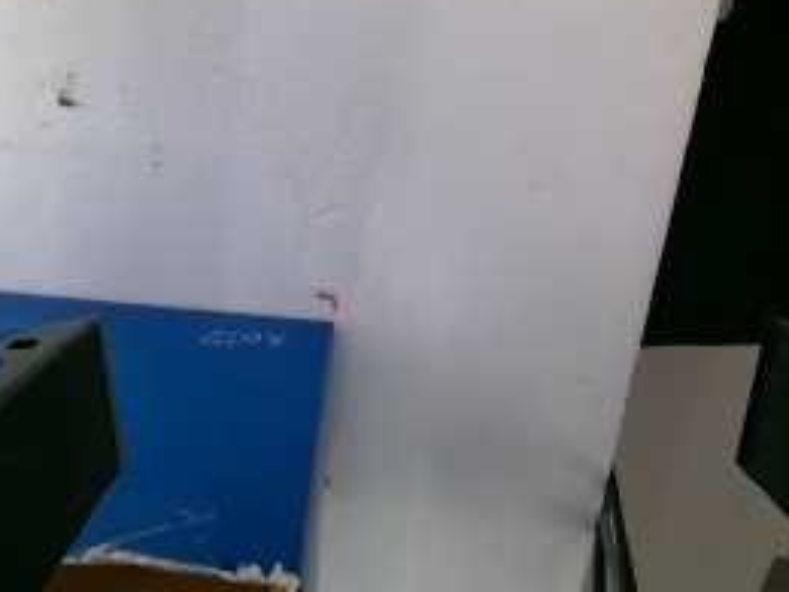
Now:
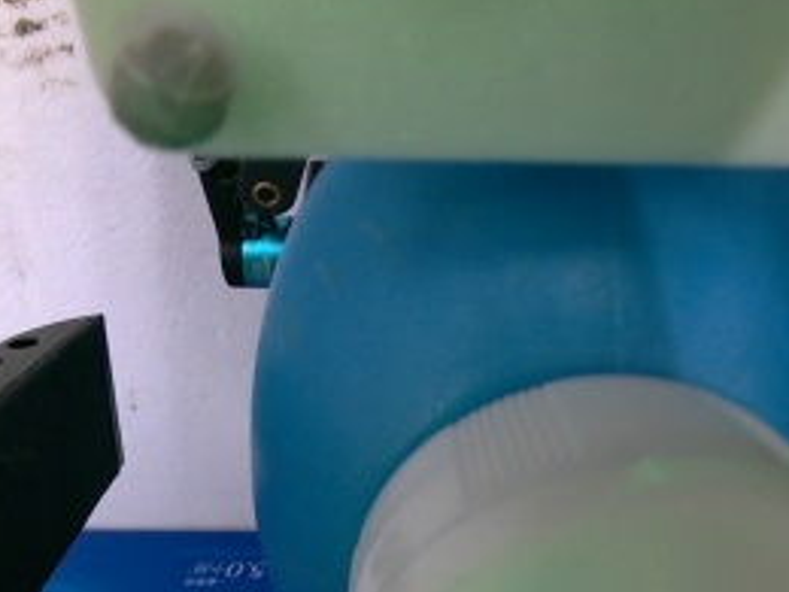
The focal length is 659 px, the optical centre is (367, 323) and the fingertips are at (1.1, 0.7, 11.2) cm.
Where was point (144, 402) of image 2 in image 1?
[169, 159]
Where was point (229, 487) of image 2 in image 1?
[252, 268]
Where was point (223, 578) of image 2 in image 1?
[240, 342]
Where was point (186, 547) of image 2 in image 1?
[200, 321]
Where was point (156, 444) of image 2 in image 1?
[177, 210]
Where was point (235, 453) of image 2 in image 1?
[265, 228]
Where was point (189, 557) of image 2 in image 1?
[205, 324]
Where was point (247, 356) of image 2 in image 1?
[286, 117]
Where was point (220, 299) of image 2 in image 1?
[265, 48]
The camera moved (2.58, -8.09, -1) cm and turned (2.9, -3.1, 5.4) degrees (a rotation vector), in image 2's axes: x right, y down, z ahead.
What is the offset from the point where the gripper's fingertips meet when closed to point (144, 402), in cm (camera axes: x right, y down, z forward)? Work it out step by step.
In image 1: (169, 159)
Lens distortion: small
Corrected for the turn = (169, 159) rotated by (-2.9, 3.1, -5.4) degrees = (197, 213)
Shift in y = 213 - 402 = -189 px
Pixels from centre = 213 - 323 = -110 px
Depth = (focal length · move down - pixels from centre · move ahead) / shift = (659 · (-8.09) - (-110) · (-1)) / (-189) = (-5331.31 - 110) / (-189) = -5441.31 / (-189) = 28.8 cm
Right of the camera = (x - centre x) · depth / focal length = (144 - 367) · 28.8 / 659 = -9.7 cm
Down from the camera = (y - centre y) · depth / focal length = (402 - 323) · 28.8 / 659 = 3.5 cm
Offset = (right, down, depth) - fingertips = (-9.7, 3.5, 28.8) - (1.1, 0.7, 11.2) = (-10.8, 2.8, 17.6) cm
Is that point where the fingertips would close? no
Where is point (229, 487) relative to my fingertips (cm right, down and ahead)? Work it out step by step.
In image 1: (252, 268)
Lens distortion: small
Corrected for the turn = (252, 268) rotated by (-2.9, 3.1, -5.4) degrees = (286, 311)
Shift in y = 311 - 487 = -176 px
Pixels from centre = 311 - 323 = -12 px
Depth = (focal length · move down - pixels from centre · move ahead) / shift = (659 · (-8.09) - (-12) · (-1)) / (-176) = (-5331.31 - 12) / (-176) = -5343.31 / (-176) = 30.4 cm
Right of the camera = (x - centre x) · depth / focal length = (229 - 367) · 30.4 / 659 = -6.4 cm
Down from the camera = (y - centre y) · depth / focal length = (487 - 323) · 30.4 / 659 = 7.6 cm
Offset = (right, down, depth) - fingertips = (-6.4, 7.6, 30.4) - (1.1, 0.7, 11.2) = (-7.5, 6.9, 19.2) cm
Is that point where the fingertips would close? no
